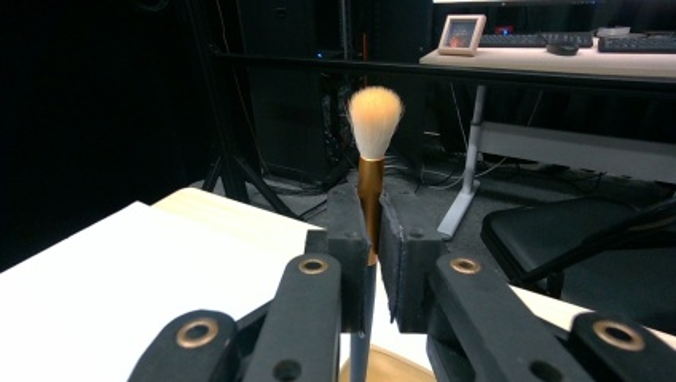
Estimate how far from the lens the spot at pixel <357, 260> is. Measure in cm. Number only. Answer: 7.6
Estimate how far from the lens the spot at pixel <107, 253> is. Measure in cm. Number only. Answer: 50.0
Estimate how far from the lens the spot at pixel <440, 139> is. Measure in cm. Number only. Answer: 193.0
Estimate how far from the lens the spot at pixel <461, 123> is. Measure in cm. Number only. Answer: 176.8
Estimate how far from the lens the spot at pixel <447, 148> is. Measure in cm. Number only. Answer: 193.3
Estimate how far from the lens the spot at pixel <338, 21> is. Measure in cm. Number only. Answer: 188.3
